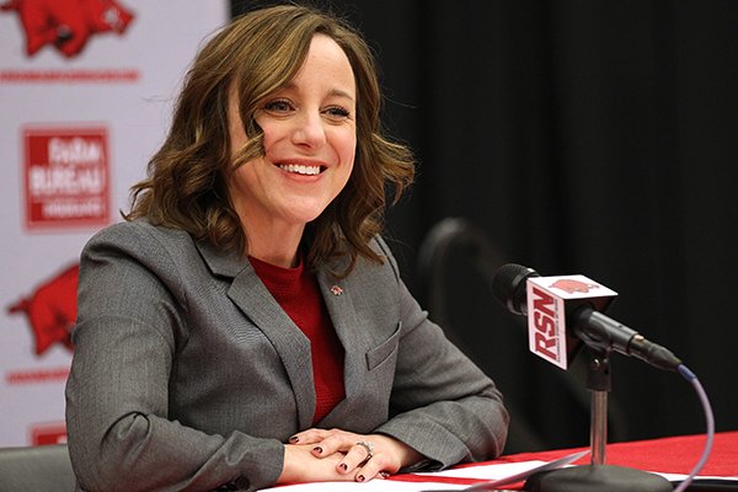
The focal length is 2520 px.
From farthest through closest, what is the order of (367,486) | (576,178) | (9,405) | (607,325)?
1. (576,178)
2. (9,405)
3. (367,486)
4. (607,325)

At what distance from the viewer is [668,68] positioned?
407 inches

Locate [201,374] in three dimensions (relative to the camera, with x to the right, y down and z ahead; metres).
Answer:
(-0.30, 0.23, 4.54)

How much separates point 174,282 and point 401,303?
1.01 m

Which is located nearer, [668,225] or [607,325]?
[607,325]

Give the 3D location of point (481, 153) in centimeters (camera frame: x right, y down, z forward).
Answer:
(44, -36, 988)

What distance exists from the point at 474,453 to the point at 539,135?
5248 millimetres

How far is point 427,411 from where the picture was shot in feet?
16.8

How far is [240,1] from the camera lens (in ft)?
28.8

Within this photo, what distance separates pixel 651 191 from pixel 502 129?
0.80m

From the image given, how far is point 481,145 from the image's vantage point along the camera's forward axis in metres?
9.88

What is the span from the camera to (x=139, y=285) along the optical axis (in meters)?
4.43

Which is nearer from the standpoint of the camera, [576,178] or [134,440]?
[134,440]

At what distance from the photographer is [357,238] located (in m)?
5.37

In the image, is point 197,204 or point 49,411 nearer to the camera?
point 197,204

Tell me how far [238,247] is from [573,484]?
124 centimetres

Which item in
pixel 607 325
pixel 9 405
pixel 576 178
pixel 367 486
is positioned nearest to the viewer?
pixel 607 325

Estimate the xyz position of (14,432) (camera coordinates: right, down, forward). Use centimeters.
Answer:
(-103, 54, 729)

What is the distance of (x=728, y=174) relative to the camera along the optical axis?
10.5 m

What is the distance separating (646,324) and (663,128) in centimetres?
81

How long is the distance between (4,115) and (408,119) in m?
2.62

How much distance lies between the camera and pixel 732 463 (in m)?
4.52

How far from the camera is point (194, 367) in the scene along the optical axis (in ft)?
14.9
